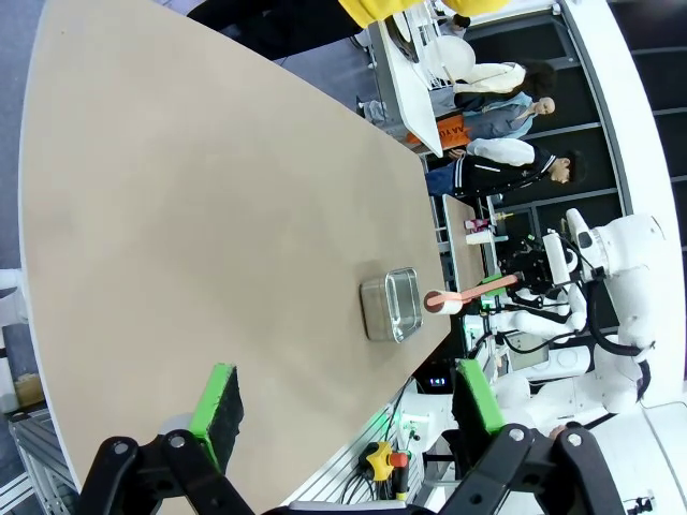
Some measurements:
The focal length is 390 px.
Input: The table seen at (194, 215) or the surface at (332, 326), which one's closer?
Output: table seen at (194, 215)
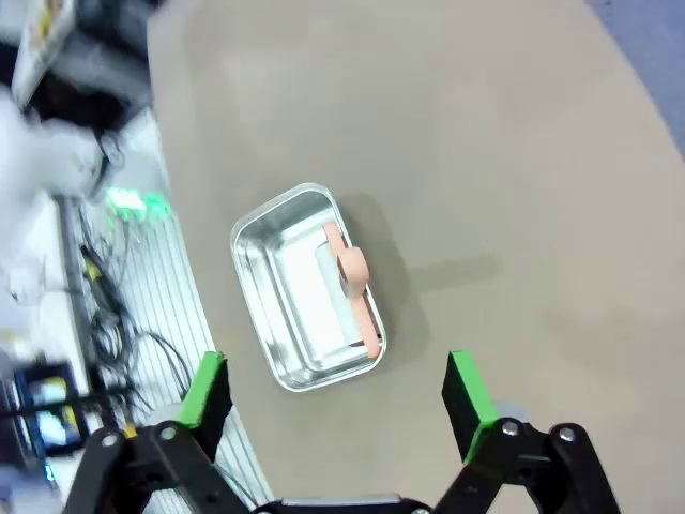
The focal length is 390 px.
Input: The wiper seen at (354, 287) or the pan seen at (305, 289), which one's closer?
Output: wiper
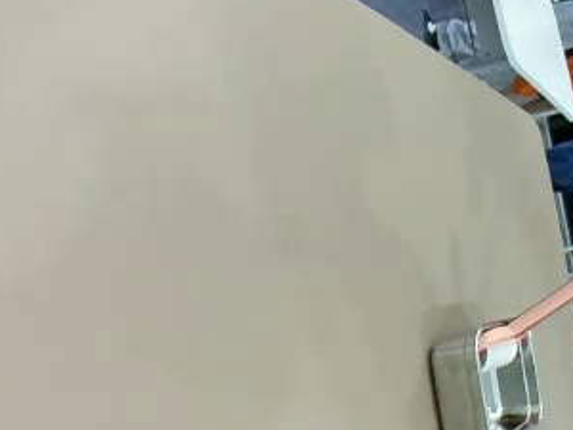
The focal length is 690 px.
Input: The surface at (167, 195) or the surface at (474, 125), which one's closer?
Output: surface at (167, 195)
